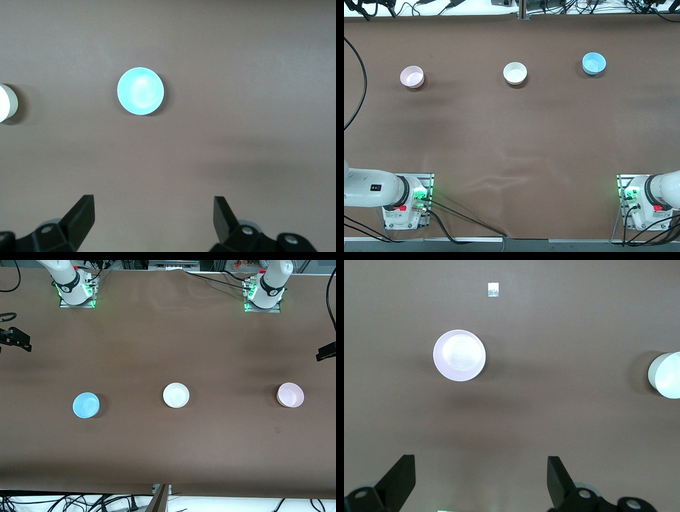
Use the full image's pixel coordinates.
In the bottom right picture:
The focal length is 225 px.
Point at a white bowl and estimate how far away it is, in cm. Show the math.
Location: (667, 375)
Edge pixels: (663, 354), (663, 396)
Size in pixels = 396 - 354 = 42 px
Physical size ≈ 10.6 cm
Distance = focal length · physical size / size in pixels = 225 · 10.6 / 42 = 56.8 cm
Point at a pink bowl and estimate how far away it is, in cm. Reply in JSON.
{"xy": [459, 355], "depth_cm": 55.8}
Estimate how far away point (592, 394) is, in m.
0.59
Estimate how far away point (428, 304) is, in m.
0.53
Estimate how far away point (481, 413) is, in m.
0.60
